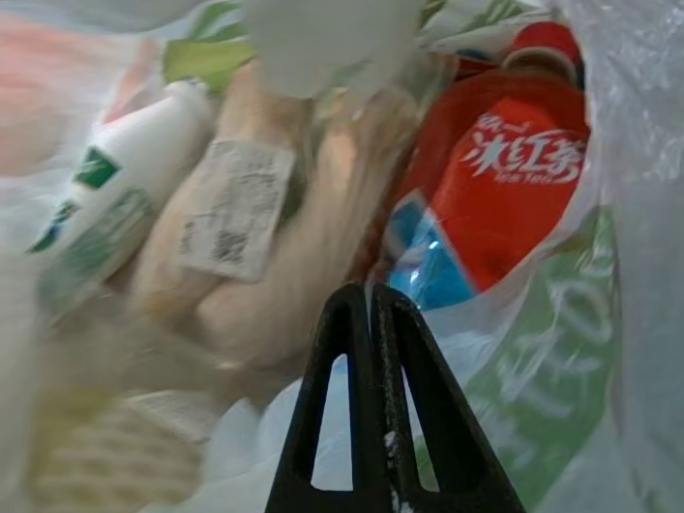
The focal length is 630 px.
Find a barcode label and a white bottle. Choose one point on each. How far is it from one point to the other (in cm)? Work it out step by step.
Barcode label: at (232, 216), depth ≈ 27.1 cm
White bottle: at (146, 148), depth ≈ 29.5 cm
Gap across the image ≈ 5.6 cm
Depth gap = 29.5 - 27.1 = 2.4 cm
Straight-line distance = sqrt(gap across the image^2 + depth gap^2) = sqrt(5.6^2 + 2.4^2) = 6.1 cm
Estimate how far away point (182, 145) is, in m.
0.30
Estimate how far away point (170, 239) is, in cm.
27.5
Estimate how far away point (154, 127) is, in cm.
30.1
